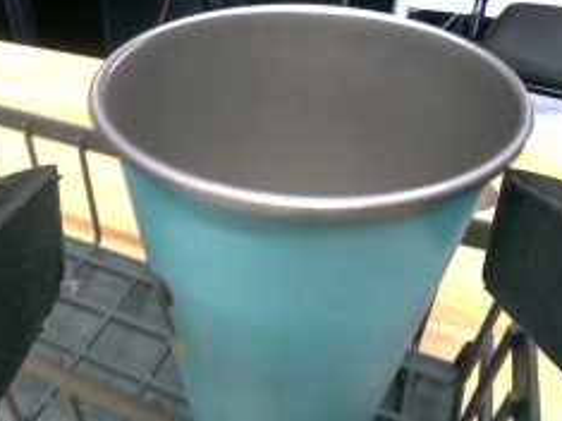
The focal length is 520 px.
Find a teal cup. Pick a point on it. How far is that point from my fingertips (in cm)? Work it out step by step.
Where the fingertips would meet: pixel (262, 202), depth ≈ 11.2 cm
Teal cup: pixel (314, 245), depth ≈ 8.1 cm
Ahead = object depth − fingertip depth = 8.1 − 11.2 = -3.1 cm
Right of the fingertips ≈ 0.6 cm
Down from the fingertips ≈ 0.5 cm
Total distance = √(ahead² + right² + down²) = √((-3.1)² + 0.6² + 0.5²) = 3.2 cm
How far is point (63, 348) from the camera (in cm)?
20.5
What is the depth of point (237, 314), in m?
0.10
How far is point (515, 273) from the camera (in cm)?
8.4
